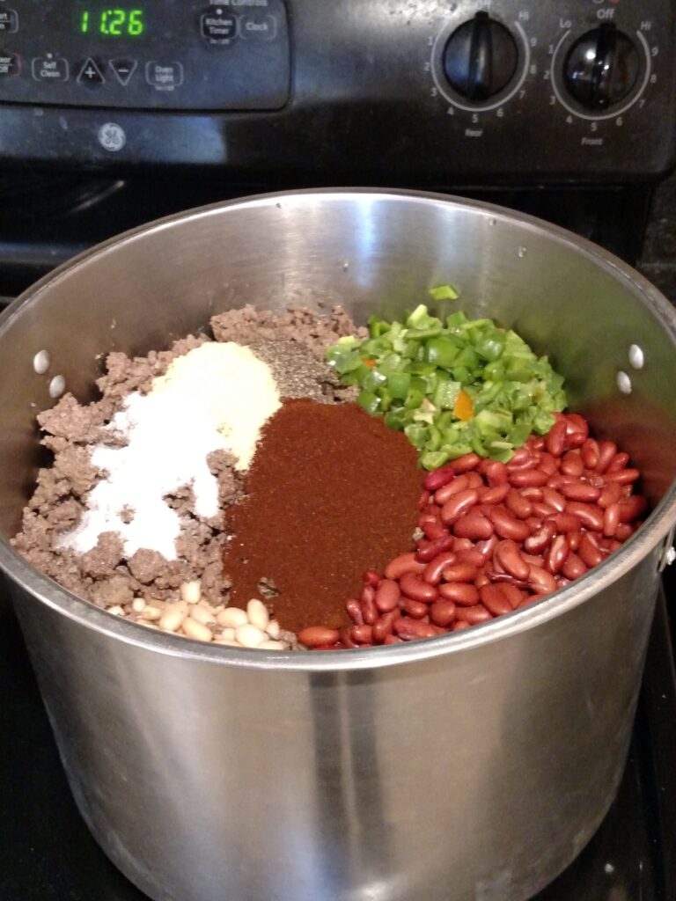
Let me check the distance from the digital clock display located at (112,22) to the knob dial numbers located at (481,62). I need it in cm. Answer in JSON.
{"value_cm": 24.0}
How far is it from pixel (118,366) over to pixel (602,156)? I need it in cm. Answer in JSON.
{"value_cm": 34.4}
what depth is the knob dial numbers located at (481,62) at
I need it in cm. Answer in JSON.
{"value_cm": 98.9}
The digital clock display is less than 50 centimetres from camera, true? Answer in JSON.
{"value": false}
Estimate, in the real 3D scene, the distance from pixel (35,466) to pixel (375,571). I need it in cm. Answer in JSON.
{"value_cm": 23.3}
